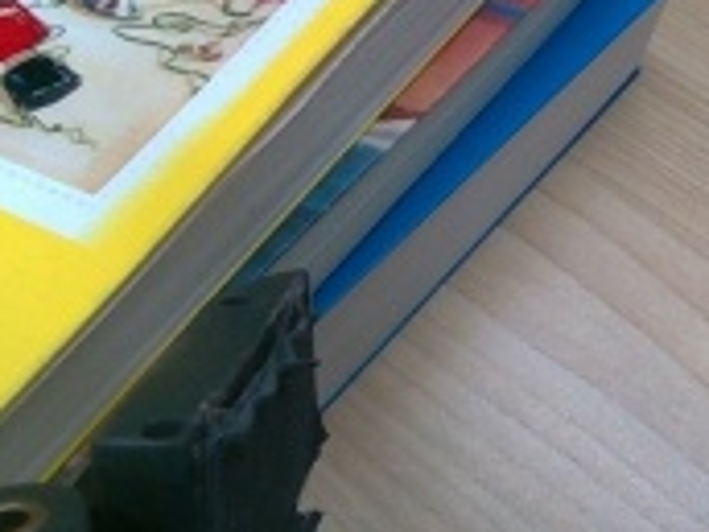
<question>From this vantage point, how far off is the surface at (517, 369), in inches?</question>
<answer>6.6 inches.</answer>
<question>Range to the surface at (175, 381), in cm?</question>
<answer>8.1 centimeters.</answer>
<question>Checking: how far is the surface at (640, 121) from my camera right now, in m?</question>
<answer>0.206 meters.</answer>
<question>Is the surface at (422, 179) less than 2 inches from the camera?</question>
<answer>No.</answer>
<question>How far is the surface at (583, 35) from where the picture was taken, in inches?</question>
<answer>6.8 inches.</answer>
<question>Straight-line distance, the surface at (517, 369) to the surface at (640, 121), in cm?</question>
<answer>7.6 centimeters.</answer>
